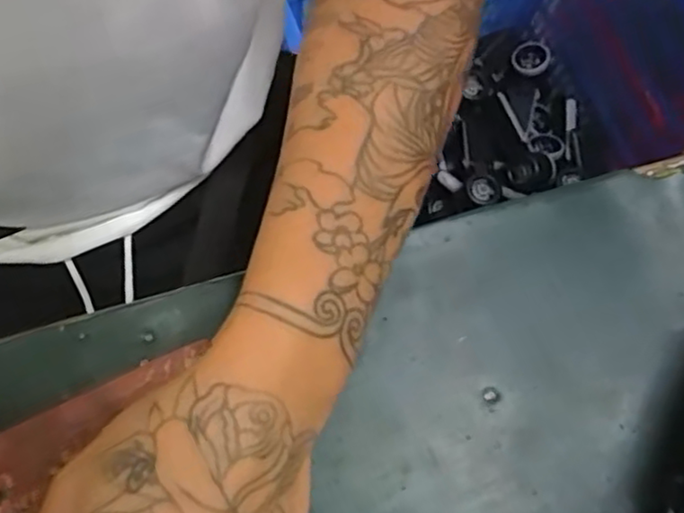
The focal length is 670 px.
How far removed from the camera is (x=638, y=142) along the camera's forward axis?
98.0cm

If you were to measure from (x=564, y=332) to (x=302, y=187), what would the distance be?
0.184 meters

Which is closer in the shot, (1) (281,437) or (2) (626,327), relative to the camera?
(1) (281,437)

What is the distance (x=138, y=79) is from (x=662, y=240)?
0.952ft

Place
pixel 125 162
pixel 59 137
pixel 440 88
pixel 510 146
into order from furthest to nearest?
pixel 510 146
pixel 125 162
pixel 59 137
pixel 440 88

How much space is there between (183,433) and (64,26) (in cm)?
17.7

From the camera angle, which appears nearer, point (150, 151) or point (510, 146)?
point (150, 151)

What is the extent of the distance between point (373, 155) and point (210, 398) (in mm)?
124

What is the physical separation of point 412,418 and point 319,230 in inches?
4.72

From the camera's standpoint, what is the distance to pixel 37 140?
34.6cm

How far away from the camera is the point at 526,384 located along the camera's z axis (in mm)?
367

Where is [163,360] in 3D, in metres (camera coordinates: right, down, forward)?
(-0.081, 0.047, 0.297)

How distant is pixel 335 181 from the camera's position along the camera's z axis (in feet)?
0.934

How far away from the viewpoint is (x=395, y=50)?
1.003 ft

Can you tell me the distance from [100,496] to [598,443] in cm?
24.7

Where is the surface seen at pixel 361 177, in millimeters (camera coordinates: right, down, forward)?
(8, -34, 289)

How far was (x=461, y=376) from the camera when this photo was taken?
355 millimetres

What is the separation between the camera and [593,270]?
1.258 feet

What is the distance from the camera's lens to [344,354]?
0.272m

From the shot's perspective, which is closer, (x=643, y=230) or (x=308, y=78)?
(x=308, y=78)

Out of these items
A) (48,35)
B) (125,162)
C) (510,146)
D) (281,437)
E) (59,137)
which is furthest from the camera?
(510,146)

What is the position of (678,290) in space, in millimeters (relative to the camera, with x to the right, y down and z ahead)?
(179, 18, 369)

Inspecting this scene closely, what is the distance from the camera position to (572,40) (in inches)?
41.62
